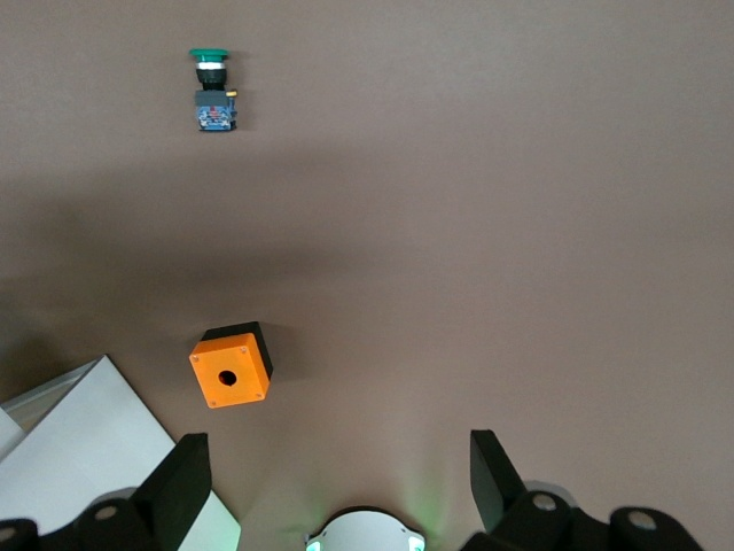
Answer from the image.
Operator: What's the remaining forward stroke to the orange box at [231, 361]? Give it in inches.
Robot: 14.1
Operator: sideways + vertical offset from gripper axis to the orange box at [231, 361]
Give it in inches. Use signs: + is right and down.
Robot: [-5.9, 3.2]
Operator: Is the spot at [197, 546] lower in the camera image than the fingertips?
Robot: yes
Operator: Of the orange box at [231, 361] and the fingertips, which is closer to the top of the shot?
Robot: the orange box at [231, 361]
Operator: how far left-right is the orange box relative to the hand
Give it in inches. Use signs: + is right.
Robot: -5.9
